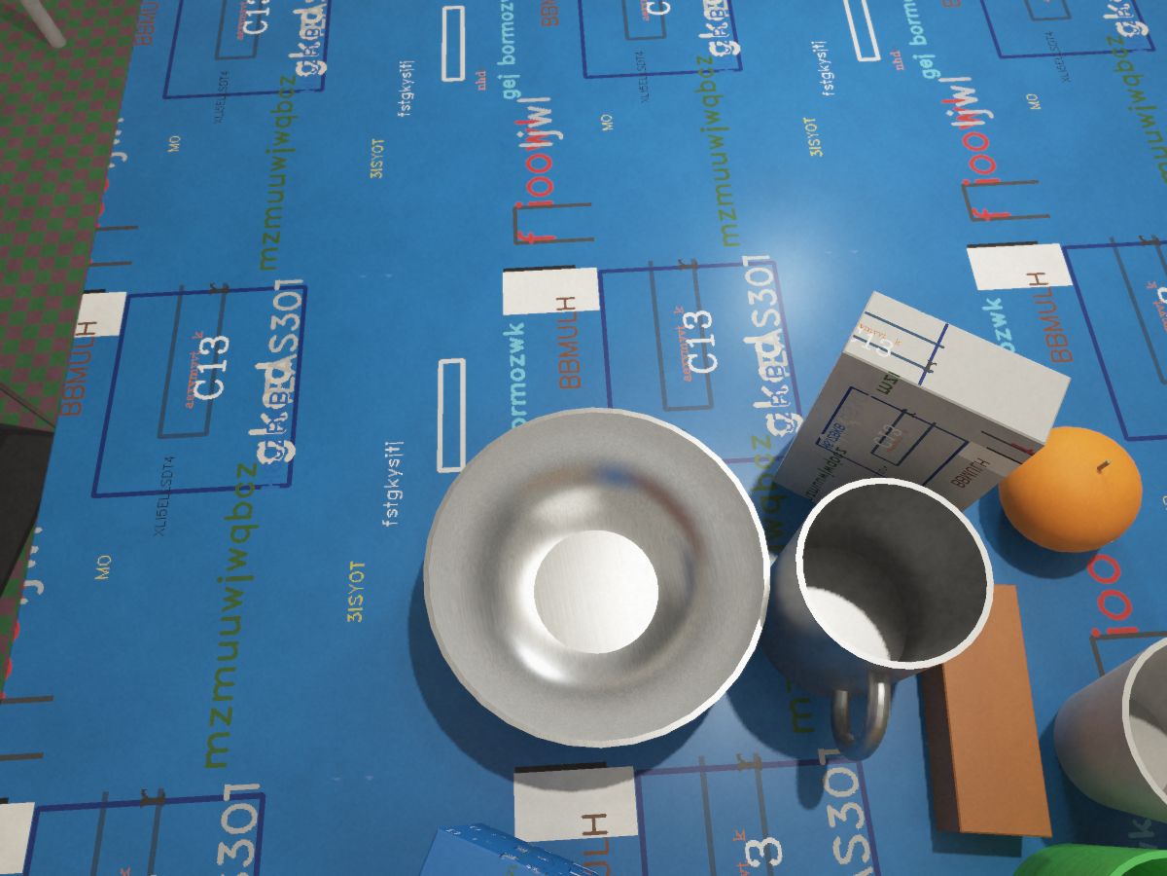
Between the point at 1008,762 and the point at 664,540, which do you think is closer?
the point at 1008,762

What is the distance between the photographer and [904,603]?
50.4cm

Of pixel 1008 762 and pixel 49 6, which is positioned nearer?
pixel 1008 762

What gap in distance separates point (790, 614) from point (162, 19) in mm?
676

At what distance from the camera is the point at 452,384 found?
0.570 metres

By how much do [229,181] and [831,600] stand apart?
0.513m

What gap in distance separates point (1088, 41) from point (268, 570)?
28.71 inches

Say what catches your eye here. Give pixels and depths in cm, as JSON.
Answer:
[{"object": "bowl", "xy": [596, 577], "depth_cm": 51.4}, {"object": "box", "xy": [921, 410], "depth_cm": 39.5}]

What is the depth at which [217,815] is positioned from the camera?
469mm

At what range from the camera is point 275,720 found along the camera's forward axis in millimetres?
488

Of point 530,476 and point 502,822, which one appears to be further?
point 530,476

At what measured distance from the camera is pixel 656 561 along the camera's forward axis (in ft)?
1.697

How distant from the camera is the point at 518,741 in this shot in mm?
482

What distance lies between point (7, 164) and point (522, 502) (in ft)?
5.013

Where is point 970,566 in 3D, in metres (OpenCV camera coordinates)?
(0.187, 0.062, 0.418)

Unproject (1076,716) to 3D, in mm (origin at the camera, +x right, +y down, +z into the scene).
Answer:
(258, 146, 453)

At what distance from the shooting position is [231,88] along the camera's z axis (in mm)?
674

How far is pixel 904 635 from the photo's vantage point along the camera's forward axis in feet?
1.639
